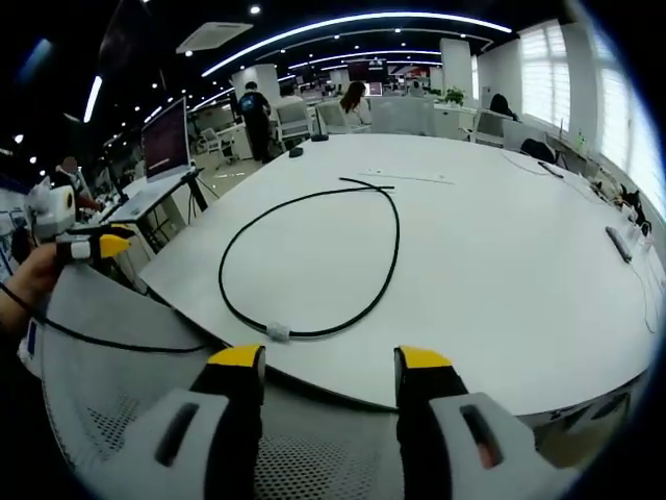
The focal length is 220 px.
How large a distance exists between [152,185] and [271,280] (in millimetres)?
657

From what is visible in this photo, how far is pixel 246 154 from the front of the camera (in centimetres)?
409.6

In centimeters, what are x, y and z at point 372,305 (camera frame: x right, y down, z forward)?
(5.4, 7.3, 29.2)

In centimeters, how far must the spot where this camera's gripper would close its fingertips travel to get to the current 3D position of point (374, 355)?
13.9

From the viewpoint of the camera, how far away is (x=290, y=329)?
11.19 inches

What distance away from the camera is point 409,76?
159.21 inches

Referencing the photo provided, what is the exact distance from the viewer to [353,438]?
16.8 centimetres

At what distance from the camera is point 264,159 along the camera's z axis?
3.674 meters

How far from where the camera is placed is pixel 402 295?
0.986 feet

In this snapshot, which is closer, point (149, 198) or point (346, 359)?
point (346, 359)

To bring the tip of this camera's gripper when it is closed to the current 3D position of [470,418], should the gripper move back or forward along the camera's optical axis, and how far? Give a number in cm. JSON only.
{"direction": "back", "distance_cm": 8.0}

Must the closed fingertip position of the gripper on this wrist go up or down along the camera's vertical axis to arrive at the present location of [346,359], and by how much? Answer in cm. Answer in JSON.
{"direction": "down", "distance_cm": 6.7}

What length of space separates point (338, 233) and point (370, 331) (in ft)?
0.712

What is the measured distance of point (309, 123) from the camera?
2681 mm

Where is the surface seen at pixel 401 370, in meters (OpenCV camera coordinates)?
(0.032, 0.054, 0.088)

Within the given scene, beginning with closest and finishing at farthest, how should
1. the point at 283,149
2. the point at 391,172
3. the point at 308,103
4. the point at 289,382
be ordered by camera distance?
the point at 289,382
the point at 391,172
the point at 308,103
the point at 283,149

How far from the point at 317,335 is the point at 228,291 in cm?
18.8

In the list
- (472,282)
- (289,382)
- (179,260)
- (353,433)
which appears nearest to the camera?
(353,433)

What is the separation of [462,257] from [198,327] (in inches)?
18.27

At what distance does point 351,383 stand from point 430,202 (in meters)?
0.421

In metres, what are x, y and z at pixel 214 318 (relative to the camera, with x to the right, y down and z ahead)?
(-0.193, 0.107, 0.312)

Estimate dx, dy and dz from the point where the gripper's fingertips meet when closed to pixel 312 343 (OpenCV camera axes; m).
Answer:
(-0.030, 0.055, 0.140)

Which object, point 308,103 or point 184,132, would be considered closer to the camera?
point 184,132

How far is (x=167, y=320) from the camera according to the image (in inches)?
12.26

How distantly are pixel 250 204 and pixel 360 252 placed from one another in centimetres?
38.6

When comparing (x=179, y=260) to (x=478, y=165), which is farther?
(x=478, y=165)

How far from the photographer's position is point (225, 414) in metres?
0.051
